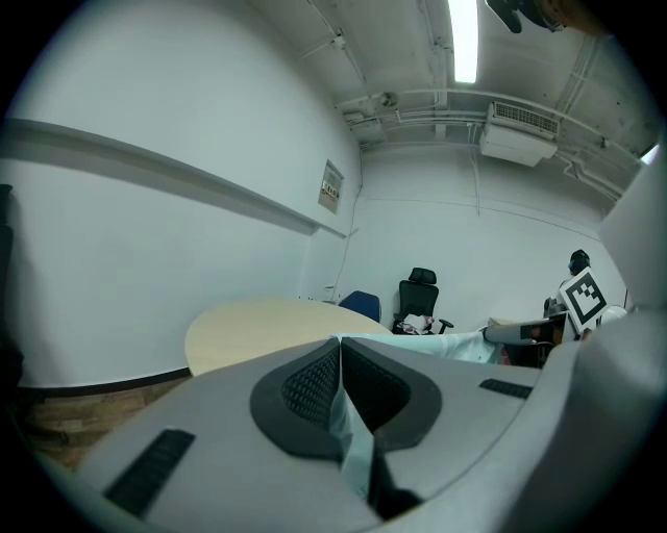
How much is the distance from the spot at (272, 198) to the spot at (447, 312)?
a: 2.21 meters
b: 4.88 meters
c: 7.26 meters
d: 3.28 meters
a
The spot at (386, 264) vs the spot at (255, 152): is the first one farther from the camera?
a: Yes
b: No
a
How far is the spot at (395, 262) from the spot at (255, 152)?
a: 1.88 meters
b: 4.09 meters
a
